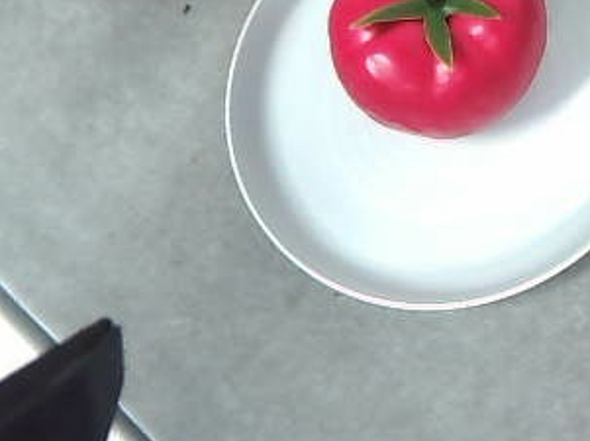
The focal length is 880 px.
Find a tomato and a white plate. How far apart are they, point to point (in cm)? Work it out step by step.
Tomato: at (438, 26), depth ~ 30.7 cm
White plate: at (345, 193), depth ~ 36.6 cm
Gap in the image plane ~ 7.1 cm
Depth gap = 36.6 - 30.7 = 5.9 cm
Total distance = sqrt(gap in the image plane**2 + depth gap**2) = sqrt(7.1**2 + 5.9**2) = 9.2 cm
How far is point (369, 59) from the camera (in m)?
0.316
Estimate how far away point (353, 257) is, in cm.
35.4
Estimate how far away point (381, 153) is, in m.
0.367
